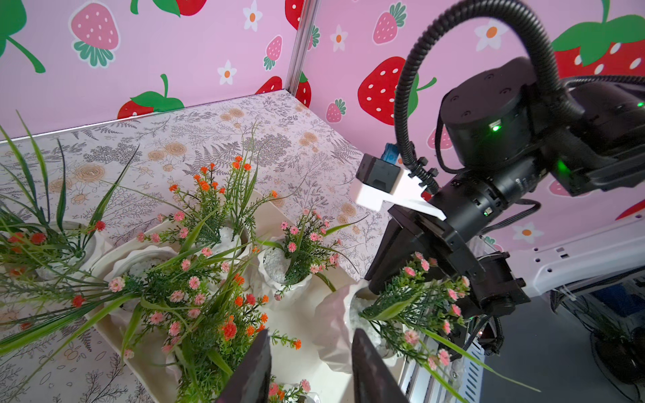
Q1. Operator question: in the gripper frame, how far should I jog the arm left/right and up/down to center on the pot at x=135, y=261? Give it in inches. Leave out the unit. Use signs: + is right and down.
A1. (-8.4, 3.3)

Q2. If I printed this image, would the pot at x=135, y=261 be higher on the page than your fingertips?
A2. yes

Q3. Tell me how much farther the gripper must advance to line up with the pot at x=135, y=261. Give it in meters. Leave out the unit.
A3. 0.152

